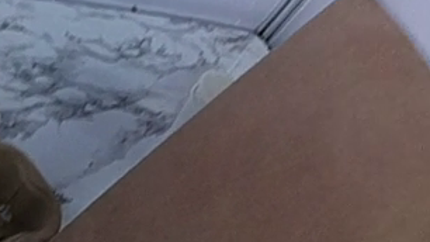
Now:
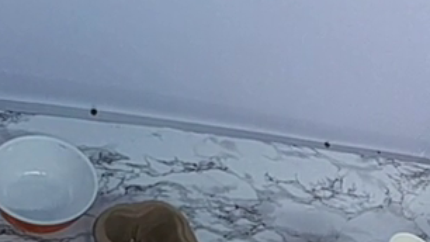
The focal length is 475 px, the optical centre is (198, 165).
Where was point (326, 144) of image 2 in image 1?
[133, 8]
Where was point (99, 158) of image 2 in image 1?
out of view
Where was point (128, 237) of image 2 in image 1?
out of view
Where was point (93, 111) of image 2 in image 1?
out of view
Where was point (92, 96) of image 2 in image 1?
out of view
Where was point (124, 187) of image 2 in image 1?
out of view
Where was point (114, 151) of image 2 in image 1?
out of view
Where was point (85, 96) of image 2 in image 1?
out of view
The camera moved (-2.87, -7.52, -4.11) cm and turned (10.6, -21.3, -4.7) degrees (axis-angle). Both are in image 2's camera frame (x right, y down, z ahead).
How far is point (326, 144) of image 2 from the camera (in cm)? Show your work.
Match in image 1: (133, 8)
Lens distortion: too large to triangulate
Depth by eye: about 80.6 cm
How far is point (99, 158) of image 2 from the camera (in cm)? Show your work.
Match in image 1: out of view, so can't triangulate
Depth by eye: about 58.7 cm
